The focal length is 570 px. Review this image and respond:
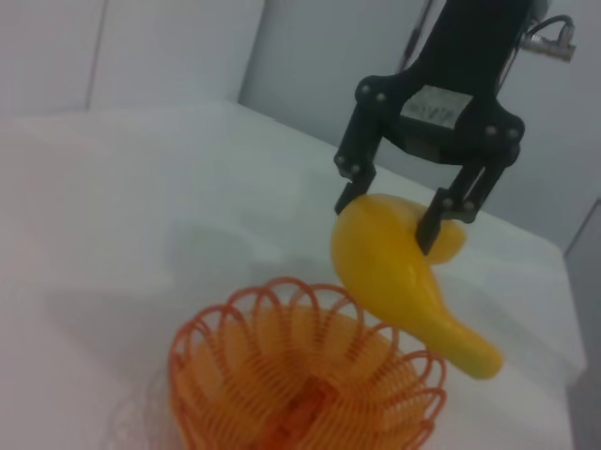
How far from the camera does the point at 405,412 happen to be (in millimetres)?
345

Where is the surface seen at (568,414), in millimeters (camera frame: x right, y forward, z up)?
(215, 454, -147)

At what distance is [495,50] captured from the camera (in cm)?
32.2

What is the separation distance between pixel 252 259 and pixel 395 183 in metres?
0.485

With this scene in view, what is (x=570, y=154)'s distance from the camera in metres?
0.922

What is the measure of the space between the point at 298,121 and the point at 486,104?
0.762m

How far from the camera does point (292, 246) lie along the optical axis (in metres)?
0.543

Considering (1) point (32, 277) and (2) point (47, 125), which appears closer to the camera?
(1) point (32, 277)

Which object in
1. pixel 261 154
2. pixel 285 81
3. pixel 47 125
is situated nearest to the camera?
pixel 47 125

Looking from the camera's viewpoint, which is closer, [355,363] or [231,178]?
[355,363]

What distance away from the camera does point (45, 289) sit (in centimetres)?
35.6

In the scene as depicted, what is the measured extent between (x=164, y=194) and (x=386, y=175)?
484 mm

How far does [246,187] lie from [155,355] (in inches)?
13.24

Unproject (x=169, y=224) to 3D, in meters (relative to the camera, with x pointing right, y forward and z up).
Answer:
(-0.108, 0.496, 0.003)

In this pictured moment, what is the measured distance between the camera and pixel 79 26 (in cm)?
65.0

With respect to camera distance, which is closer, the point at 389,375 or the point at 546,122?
the point at 389,375

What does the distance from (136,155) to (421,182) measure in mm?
543

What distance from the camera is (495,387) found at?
0.443 m

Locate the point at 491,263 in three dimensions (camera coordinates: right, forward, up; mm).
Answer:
(243, 709, -44)

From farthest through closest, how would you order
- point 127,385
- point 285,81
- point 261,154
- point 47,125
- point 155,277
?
point 285,81, point 261,154, point 47,125, point 155,277, point 127,385

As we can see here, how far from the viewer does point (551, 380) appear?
0.495 m

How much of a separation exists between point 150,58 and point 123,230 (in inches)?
16.29

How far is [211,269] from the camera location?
17.66 inches
